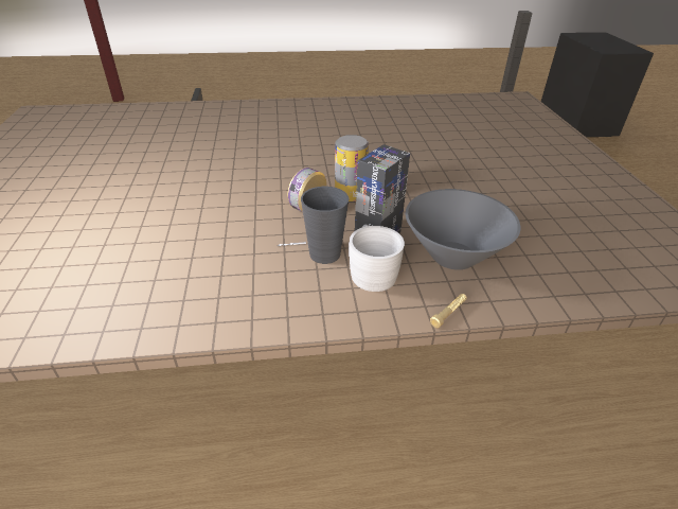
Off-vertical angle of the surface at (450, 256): 34 deg
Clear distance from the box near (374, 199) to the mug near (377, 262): 11 mm
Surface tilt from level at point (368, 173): 90 deg
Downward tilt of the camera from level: 38 deg
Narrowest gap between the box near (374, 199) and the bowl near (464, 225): 17 mm
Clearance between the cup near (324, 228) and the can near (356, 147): 135 mm
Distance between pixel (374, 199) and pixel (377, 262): 125 mm
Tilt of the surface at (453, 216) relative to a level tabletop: 55 deg
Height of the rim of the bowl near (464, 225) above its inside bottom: 78 mm
